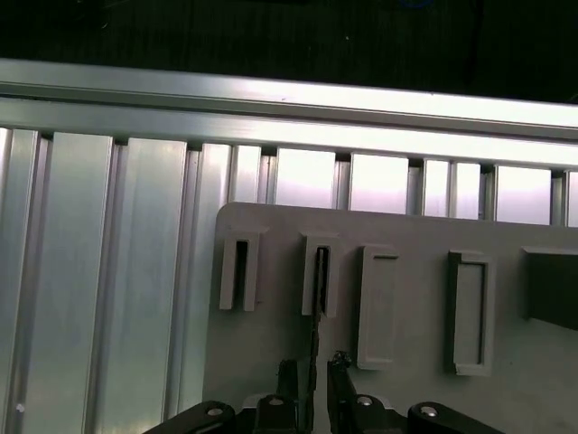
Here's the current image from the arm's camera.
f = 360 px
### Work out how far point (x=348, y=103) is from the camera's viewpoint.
I'd say 18.9 centimetres.

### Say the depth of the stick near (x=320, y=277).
I'd say 15.6 centimetres.

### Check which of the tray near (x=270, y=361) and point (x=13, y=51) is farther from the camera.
Point (x=13, y=51), it's more distant.

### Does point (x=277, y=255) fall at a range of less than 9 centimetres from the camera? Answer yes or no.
no

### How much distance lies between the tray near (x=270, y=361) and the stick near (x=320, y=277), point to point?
It's about 5.5 centimetres.

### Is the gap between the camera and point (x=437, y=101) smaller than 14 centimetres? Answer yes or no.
no

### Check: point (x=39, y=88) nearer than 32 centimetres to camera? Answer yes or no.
yes

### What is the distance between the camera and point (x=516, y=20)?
It's roughly 104.7 centimetres from the lens.

